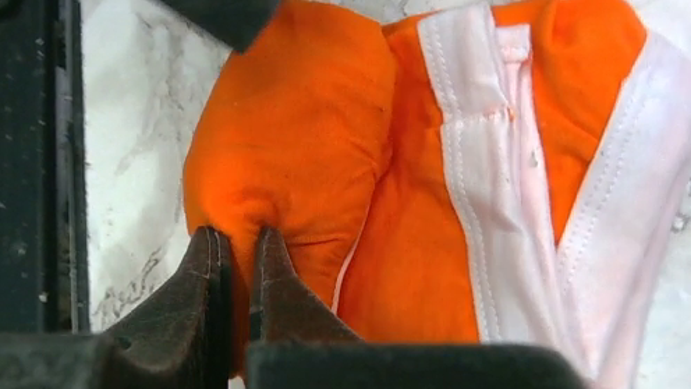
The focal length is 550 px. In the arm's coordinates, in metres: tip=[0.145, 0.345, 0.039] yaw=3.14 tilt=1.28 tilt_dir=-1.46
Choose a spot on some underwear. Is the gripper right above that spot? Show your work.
Underwear: pixel (467, 173)
Where the gripper would land: (247, 243)
Error right in the picture ≈ 0.058 m
Error up in the picture ≈ 0.011 m
Picture right, in the arm's axes = (cos(yaw), sin(yaw)) = (cos(3.14), sin(3.14)) = (-1.000, 0.002)
Picture up, in the arm's axes = (-sin(yaw), cos(yaw)) = (-0.002, -1.000)
Move = error right * picture right + error up * picture up = 0.058 * (-1.000, 0.002) + 0.011 * (-0.002, -1.000) = (-0.058, -0.011) m
Target = tip + move = (0.145, 0.345) + (-0.058, -0.011) = (0.087, 0.334) m
Length of the move = sqrt((-0.058)^2 + (-0.011)^2) = 0.059 m
Lined up (within 0.02 m)? 0.059 >= 0.02, so no
